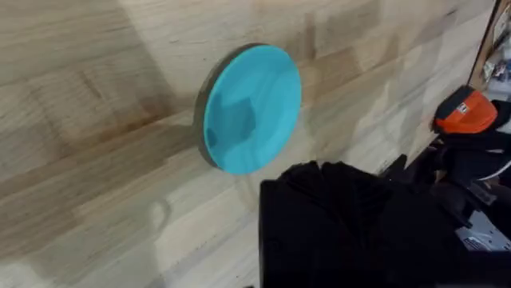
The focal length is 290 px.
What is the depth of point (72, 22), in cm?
14.6
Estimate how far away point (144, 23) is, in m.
0.170
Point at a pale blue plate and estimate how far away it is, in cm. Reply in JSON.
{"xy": [252, 106], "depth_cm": 25.3}
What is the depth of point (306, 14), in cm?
26.3
